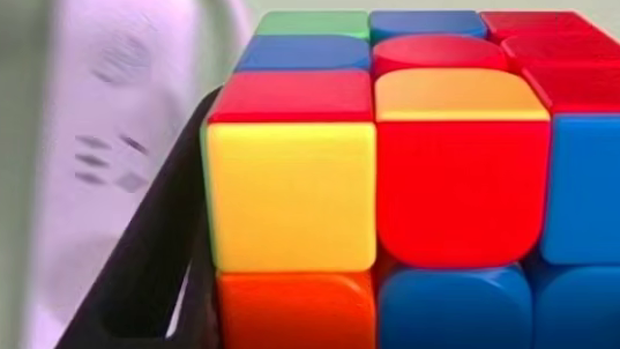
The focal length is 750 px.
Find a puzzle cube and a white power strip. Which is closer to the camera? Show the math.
Puzzle cube: at (455, 320), depth ~ 9.4 cm
White power strip: at (126, 10), depth ~ 27.5 cm
Comparison: 9.4 < 27.5
Closer: puzzle cube
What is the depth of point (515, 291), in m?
0.093
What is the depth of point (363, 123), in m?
0.084
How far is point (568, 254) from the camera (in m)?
0.092
